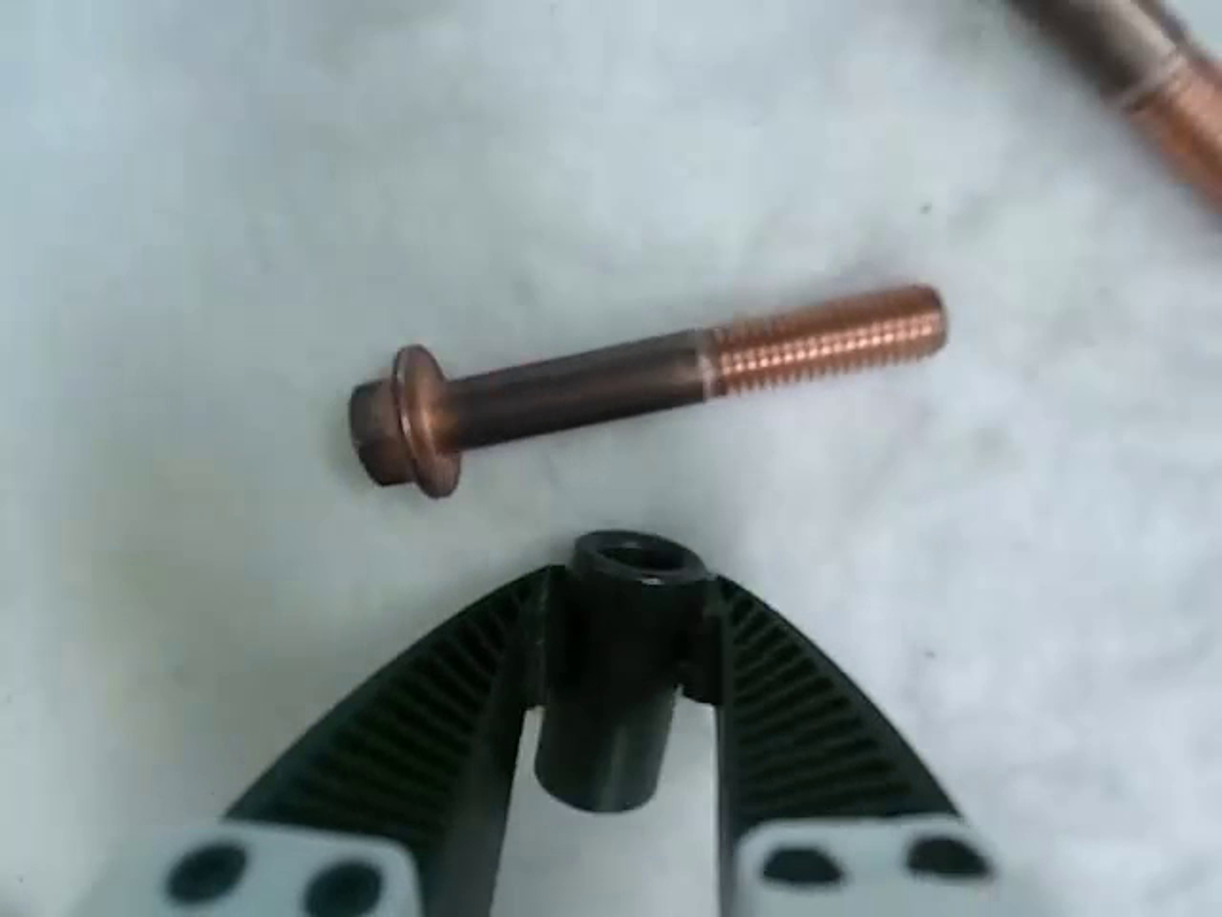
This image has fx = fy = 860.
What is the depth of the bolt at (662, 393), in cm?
11.2
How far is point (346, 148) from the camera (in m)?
0.123
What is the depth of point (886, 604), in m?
0.117
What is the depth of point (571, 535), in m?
0.126
